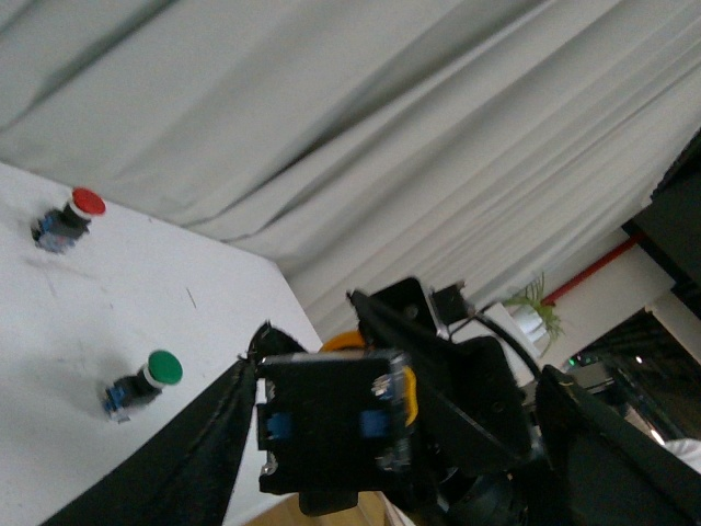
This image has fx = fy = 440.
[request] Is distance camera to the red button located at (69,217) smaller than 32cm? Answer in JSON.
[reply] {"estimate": false}
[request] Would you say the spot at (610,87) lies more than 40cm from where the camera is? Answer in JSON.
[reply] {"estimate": true}
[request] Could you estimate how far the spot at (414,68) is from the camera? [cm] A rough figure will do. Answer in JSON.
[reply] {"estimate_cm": 68}
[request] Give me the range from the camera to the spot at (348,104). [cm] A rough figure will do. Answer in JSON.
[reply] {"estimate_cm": 68}
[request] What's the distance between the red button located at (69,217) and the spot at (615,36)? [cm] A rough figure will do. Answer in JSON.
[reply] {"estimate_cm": 100}
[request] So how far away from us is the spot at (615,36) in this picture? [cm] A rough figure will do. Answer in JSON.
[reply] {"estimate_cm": 86}
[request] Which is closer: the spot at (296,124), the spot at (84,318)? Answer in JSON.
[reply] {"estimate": "spot at (84,318)"}
